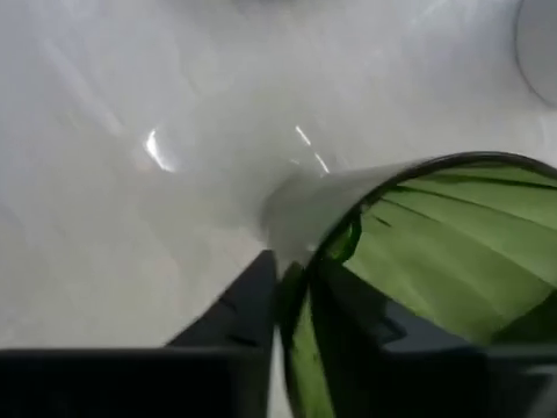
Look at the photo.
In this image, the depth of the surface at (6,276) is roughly 22.3cm.
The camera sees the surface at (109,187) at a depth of 22.5cm.
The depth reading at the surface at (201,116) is 22.7cm.
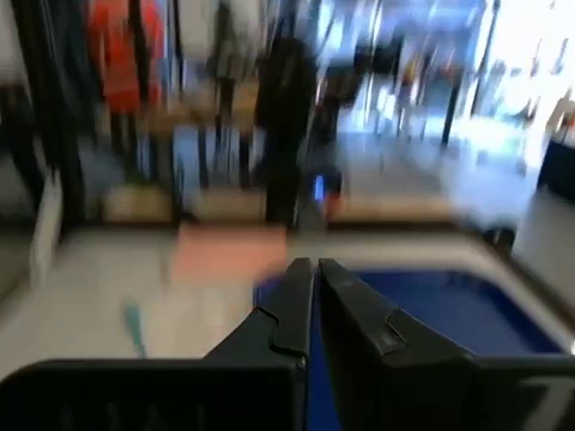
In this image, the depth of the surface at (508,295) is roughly 53.5cm.
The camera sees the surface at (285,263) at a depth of 61.3cm.
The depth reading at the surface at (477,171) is 389.0cm.
